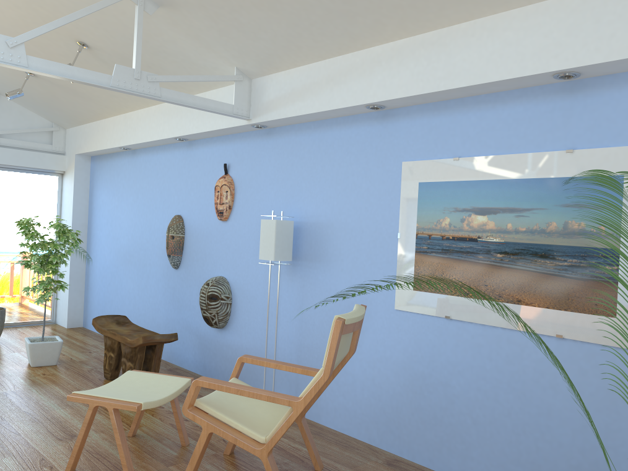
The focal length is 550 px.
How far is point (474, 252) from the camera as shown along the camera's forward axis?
3102mm

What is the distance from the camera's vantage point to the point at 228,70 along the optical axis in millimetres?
4308

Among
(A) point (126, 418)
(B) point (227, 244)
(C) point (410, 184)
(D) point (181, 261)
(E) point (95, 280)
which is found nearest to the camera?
(C) point (410, 184)

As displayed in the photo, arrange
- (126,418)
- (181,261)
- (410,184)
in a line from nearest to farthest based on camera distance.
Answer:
1. (410,184)
2. (126,418)
3. (181,261)

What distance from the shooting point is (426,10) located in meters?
2.98

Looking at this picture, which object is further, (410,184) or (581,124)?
(410,184)

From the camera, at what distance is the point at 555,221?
2.78 metres

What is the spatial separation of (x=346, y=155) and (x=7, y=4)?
3.05 meters

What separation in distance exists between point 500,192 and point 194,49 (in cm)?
254

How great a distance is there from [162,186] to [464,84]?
11.9 ft

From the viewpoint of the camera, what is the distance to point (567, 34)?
8.46 ft

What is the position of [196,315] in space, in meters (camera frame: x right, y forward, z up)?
(-1.11, 5.16, -0.75)

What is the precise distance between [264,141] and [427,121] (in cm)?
158

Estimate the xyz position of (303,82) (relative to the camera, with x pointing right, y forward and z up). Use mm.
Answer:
(-72, 3886, 1082)

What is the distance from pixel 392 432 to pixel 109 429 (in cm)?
186

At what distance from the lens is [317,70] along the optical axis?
12.4 feet

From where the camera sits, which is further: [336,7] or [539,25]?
[336,7]

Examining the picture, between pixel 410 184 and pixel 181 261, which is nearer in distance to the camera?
pixel 410 184

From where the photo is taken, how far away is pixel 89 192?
7053mm

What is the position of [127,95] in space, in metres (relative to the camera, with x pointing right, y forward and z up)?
(-1.84, 5.43, 1.38)

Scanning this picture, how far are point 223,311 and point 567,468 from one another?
2907mm

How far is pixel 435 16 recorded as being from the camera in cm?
300

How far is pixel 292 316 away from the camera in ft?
13.7
